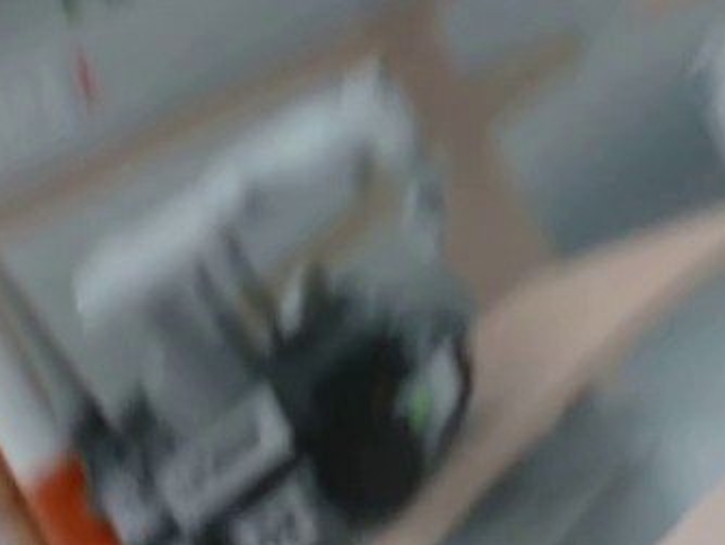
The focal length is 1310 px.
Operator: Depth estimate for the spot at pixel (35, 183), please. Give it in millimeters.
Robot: Roughly 137 mm.
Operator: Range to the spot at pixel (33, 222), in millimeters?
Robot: Roughly 135 mm.
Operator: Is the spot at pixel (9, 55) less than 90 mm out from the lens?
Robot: No.
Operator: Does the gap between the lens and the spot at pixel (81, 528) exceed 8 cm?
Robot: Yes.
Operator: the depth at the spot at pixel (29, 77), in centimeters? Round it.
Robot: Roughly 14 cm.
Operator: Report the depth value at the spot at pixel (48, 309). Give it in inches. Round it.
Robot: Roughly 5 in.
